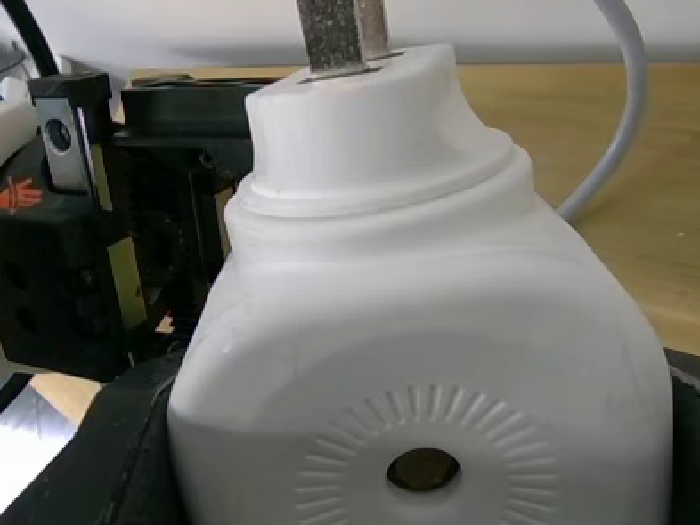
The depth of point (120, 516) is 0.063 m.
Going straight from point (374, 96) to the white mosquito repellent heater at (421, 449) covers 0.038 m.
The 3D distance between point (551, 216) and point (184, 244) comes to 0.087 m.
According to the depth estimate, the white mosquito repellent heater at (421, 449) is 0.076 m from the camera.
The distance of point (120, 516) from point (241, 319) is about 0.022 m.
